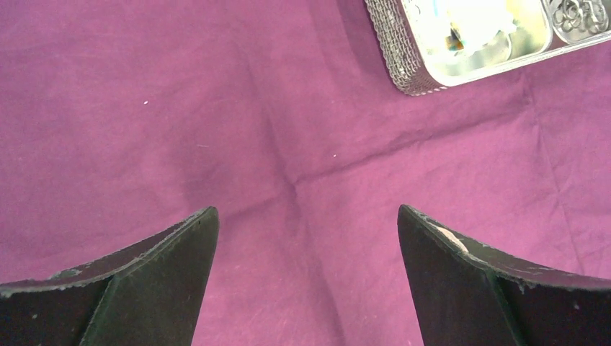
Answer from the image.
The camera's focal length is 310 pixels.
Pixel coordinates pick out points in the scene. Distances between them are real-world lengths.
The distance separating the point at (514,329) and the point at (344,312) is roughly two hundred sixty-three millimetres.
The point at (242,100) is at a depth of two hundred ninety-two millimetres.
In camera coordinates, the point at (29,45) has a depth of two hundred fifty-four millimetres.
